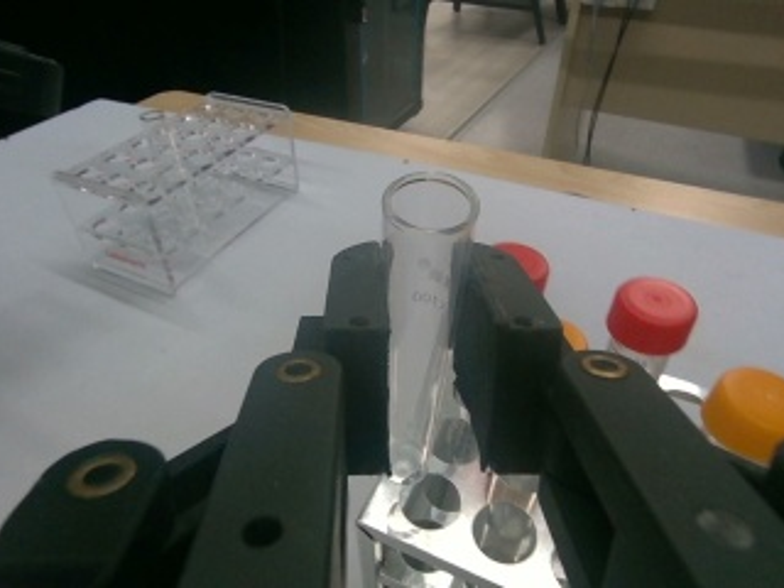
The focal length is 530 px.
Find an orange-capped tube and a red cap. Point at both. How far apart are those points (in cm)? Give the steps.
Orange-capped tube: at (758, 410), depth ≈ 12.0 cm
Red cap: at (650, 319), depth ≈ 13.7 cm
Gap across the image ≈ 2.5 cm
Depth gap = 13.7 - 12.0 = 1.7 cm
Distance = √(gap across the image² + depth gap²) = √(2.5² + 1.7²) = 3.0 cm
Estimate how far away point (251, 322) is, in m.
0.33
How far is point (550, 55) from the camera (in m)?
3.01
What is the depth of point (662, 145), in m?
2.08
